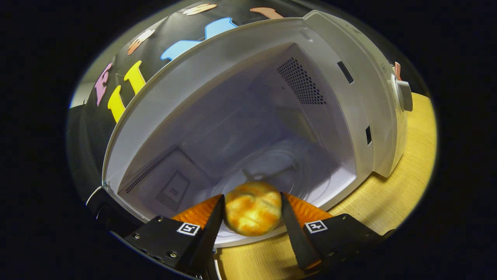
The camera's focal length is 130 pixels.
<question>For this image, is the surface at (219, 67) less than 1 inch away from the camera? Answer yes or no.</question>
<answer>no</answer>
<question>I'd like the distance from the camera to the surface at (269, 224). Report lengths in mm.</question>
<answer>92 millimetres</answer>
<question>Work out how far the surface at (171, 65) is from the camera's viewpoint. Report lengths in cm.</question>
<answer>6.0 centimetres</answer>
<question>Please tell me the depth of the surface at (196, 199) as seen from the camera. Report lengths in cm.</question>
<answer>24.1 centimetres</answer>
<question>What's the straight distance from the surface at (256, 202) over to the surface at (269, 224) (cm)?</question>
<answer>2.7 centimetres</answer>
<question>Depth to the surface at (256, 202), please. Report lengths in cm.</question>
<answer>10.3 centimetres</answer>
